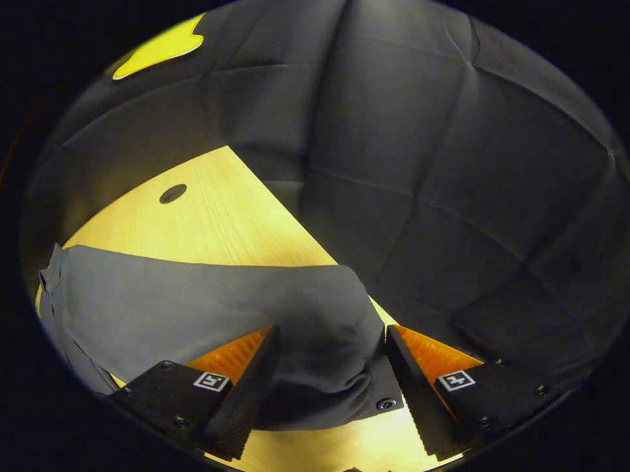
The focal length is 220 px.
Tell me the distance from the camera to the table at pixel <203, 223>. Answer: 24.5 centimeters
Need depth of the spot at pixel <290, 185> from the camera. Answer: 53.1 centimeters
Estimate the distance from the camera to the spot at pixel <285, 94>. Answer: 35.2 centimeters
